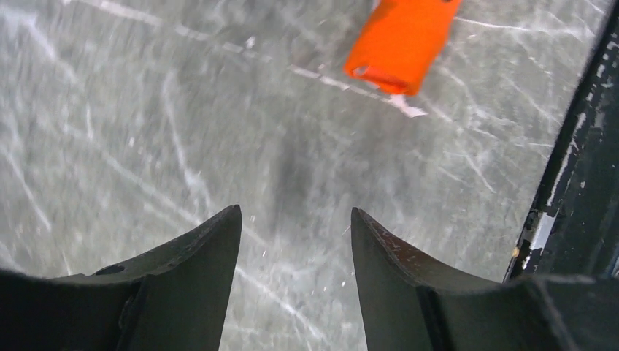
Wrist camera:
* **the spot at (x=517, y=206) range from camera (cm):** 24.7
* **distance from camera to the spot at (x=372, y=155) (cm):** 25.2
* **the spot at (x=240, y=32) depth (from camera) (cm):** 25.6
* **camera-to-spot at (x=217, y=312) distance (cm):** 11.4
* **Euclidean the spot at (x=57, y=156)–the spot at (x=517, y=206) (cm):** 38.1
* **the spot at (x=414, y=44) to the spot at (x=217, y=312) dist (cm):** 19.2
